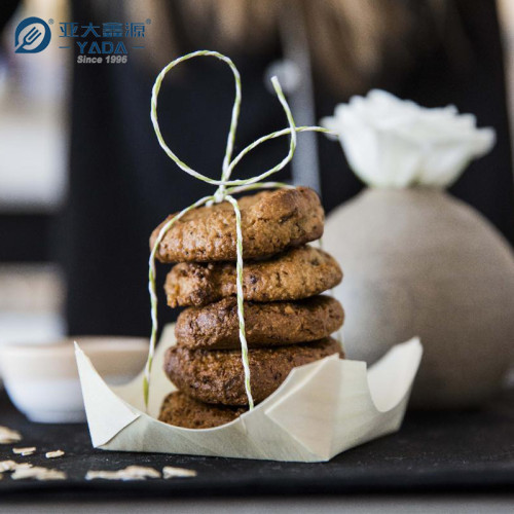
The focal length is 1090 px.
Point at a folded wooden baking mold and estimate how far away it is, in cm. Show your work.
Pixel: (264, 430)
Edges: (88, 420), (406, 402)
Apparent span = √((406 − 88)² + (420 − 402)²) = 319 px
Actual span ≈ 11.5 cm
Depth = focal length × actual span ÷ apparent span = 1090 × 11.5 ÷ 319 = 39.3 cm
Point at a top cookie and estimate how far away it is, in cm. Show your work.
Pixel: (257, 228)
Edges: (152, 247), (323, 212)
Apparent span = √((323 − 152)² + (247 − 212)²) = 175 px
Actual span ≈ 6.5 cm
Depth = focal length × actual span ÷ apparent span = 1090 × 6.5 ÷ 175 = 40.5 cm
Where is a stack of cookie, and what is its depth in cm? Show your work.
Pixel: (265, 302)
Edges: (197, 428), (290, 189)
Apparent span = √((290 − 197)² + (428 − 189)²) = 256 px
Actual span ≈ 9.6 cm
Depth = focal length × actual span ÷ apparent span = 1090 × 9.6 ÷ 256 = 40.9 cm
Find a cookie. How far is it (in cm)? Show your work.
Pixel: (228, 370)
Edges: (171, 378), (341, 352)
Apparent span = √((341 − 171)² + (378 − 352)²) = 172 px
Actual span ≈ 6.5 cm
Depth = focal length × actual span ÷ apparent span = 1090 × 6.5 ÷ 172 = 41.2 cm
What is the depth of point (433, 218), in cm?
50.7
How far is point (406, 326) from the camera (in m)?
0.49
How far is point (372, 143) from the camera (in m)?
0.51
